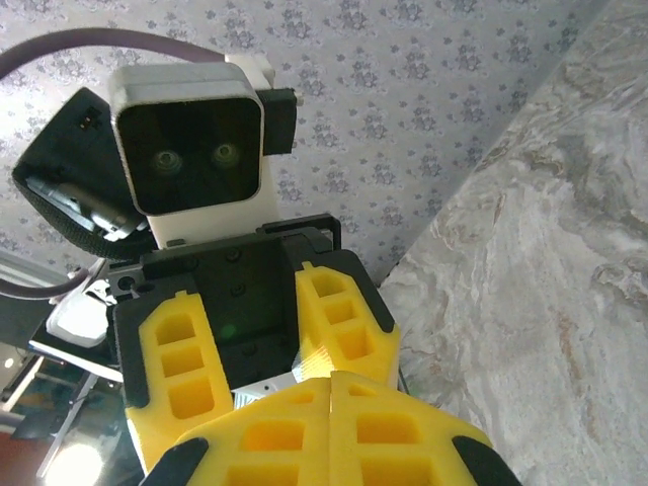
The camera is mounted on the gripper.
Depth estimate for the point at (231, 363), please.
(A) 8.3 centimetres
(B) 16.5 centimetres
B
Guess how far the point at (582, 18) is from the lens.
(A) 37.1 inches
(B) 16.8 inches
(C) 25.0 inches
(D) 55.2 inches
C
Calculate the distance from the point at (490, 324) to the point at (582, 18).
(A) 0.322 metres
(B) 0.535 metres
B
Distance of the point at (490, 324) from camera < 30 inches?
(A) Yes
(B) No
A
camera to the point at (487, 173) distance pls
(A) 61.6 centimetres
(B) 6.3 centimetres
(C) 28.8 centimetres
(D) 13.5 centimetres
A
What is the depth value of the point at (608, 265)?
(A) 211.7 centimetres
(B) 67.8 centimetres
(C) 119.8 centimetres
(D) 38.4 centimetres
D
